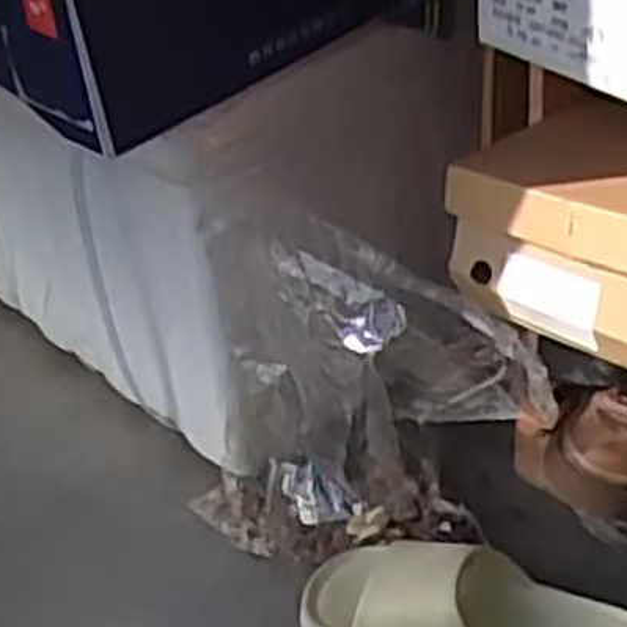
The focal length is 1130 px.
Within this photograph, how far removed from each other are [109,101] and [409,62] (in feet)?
0.80

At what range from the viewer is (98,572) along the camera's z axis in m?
0.87

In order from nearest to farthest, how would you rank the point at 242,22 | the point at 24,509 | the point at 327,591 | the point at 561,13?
the point at 561,13 → the point at 242,22 → the point at 327,591 → the point at 24,509

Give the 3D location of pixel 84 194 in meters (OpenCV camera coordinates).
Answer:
(-0.163, -0.085, 0.803)

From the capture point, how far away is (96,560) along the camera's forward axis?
2.891 feet

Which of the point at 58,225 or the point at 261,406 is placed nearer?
the point at 261,406

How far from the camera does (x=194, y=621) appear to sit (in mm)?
845

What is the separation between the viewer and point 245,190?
0.78m

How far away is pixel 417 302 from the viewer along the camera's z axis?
0.73 m

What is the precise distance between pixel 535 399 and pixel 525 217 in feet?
0.39

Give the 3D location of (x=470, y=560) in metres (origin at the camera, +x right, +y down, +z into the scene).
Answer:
(0.108, 0.170, 0.783)

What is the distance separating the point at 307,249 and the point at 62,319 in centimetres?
39.5

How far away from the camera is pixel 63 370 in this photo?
1.05 metres

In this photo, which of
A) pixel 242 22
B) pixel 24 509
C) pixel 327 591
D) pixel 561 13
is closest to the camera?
pixel 561 13

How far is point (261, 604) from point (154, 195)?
1.038 ft

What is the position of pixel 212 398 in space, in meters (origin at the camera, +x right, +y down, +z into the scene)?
(-0.081, 0.068, 0.913)

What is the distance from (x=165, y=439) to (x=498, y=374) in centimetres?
33.1

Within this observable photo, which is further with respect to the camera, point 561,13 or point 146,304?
point 146,304

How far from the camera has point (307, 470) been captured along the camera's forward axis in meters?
0.84

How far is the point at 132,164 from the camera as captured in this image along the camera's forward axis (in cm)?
76.2

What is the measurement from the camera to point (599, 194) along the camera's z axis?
0.64 m

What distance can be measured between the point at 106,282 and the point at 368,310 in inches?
9.44

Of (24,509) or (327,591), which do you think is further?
(24,509)
